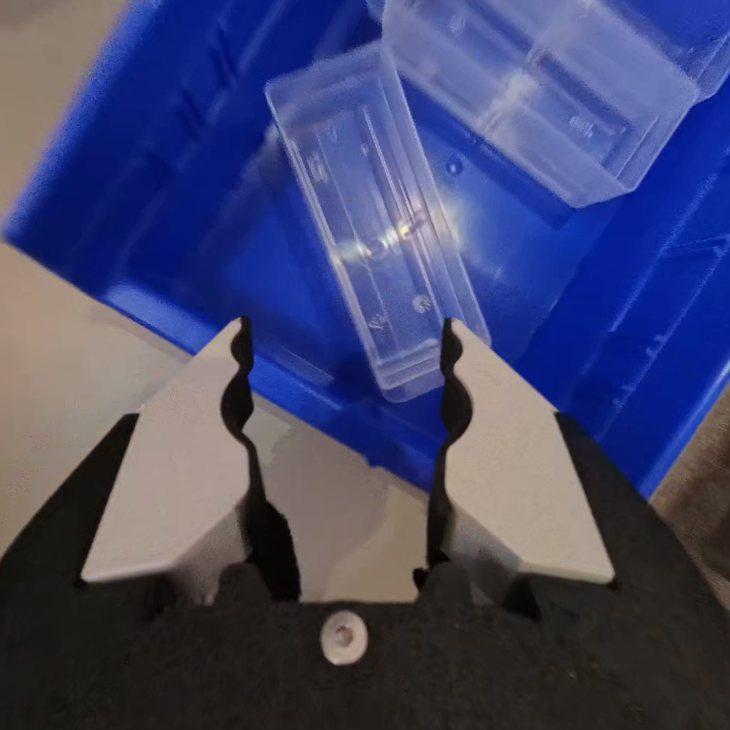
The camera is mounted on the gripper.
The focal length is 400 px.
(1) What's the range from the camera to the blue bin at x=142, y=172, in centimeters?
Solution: 13.6
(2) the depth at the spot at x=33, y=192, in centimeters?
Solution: 10.5
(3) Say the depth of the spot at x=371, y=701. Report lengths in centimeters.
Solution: 4.5
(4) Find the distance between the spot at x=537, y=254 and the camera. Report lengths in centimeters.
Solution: 22.7
